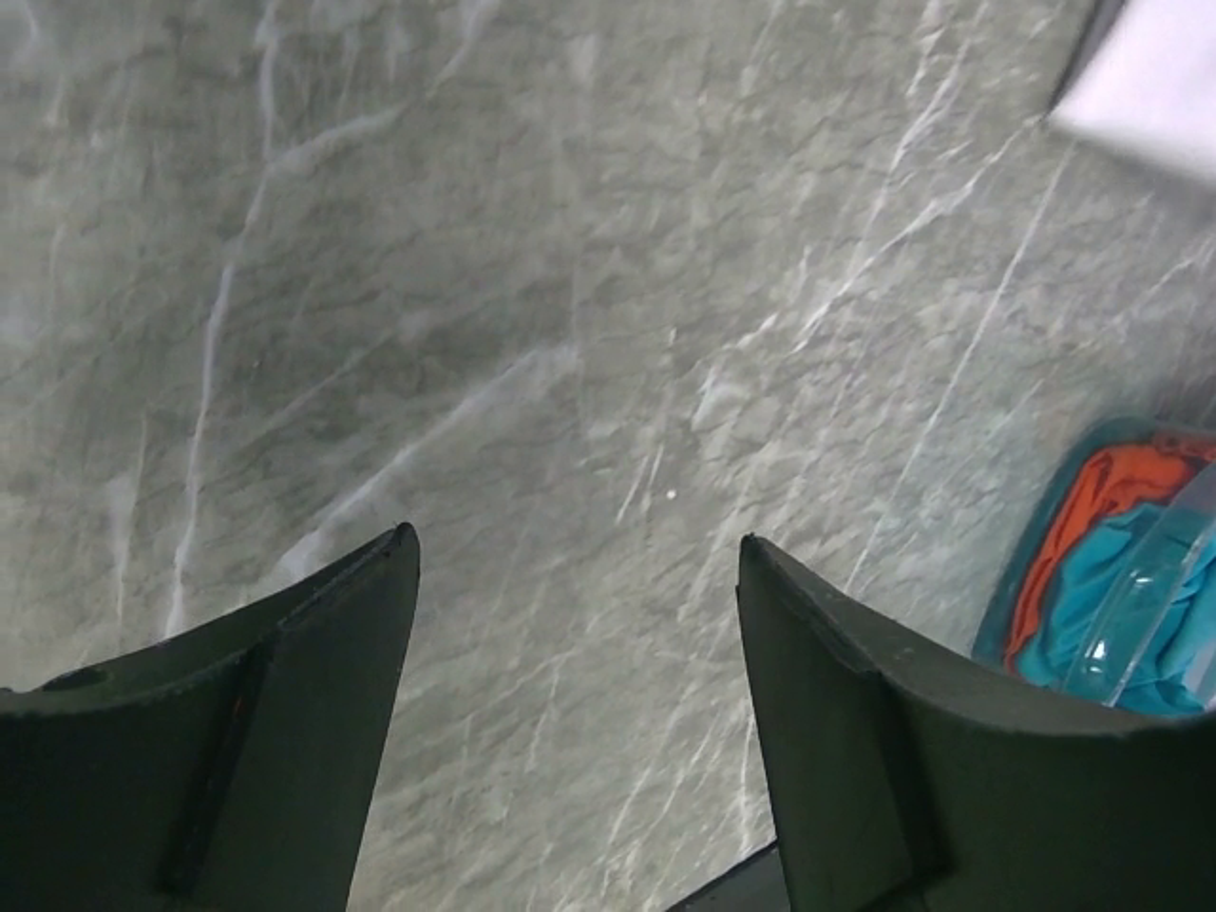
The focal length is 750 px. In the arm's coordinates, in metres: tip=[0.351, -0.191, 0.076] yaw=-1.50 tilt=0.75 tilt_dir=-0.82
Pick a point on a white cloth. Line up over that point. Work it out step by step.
White cloth: pixel (1142, 99)
Going straight down, the gripper lands at: (443, 442)
Gap right in the image ≈ 0.303 m
Gap up in the image ≈ 0.087 m
Image right, in the arm's axes = (cos(yaw), sin(yaw)) = (cos(-1.50), sin(-1.50)) = (0.071, -0.997)
Image up, in the arm's axes = (-sin(yaw), cos(yaw)) = (0.997, 0.071)
Move = gap right × image right + gap up × image up = 0.303 × (0.071, -0.997) + 0.087 × (0.997, 0.071) = (0.108, -0.296) m
Target = tip + move = (0.351, -0.191) + (0.108, -0.296) = (0.459, -0.487) m
Distance to move = √(0.108² + (-0.296)²) = 0.315 m
Already lined up (within 0.02 m)? 0.315 ≥ 0.02, so no
